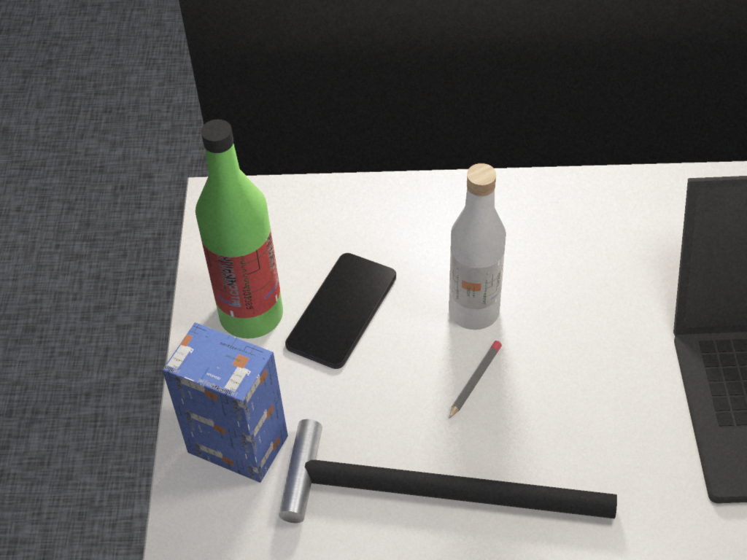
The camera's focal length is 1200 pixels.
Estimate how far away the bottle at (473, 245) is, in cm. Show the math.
Real span ≈ 5.9 cm
Edges: (450, 244), (504, 248)
Apparent span = sqrt((504 - 450)^2 + (248 - 244)^2) = 54 px
Depth = focal length * real span / apparent span = 1200 * 5.9 / 54 = 131.1 cm
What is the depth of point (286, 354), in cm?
137.5
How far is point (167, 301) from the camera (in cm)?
239.6
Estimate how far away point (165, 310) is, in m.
2.382
